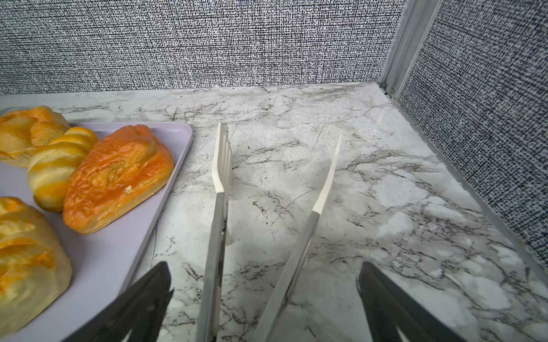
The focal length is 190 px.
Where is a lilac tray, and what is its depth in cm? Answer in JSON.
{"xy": [103, 253], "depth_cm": 17.7}
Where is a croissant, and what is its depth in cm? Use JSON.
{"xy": [56, 160], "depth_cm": 21.2}
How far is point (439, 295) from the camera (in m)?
0.150
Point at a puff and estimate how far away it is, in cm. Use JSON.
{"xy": [126, 168], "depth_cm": 20.8}
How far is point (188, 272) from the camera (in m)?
0.168
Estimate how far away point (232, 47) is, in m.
0.395
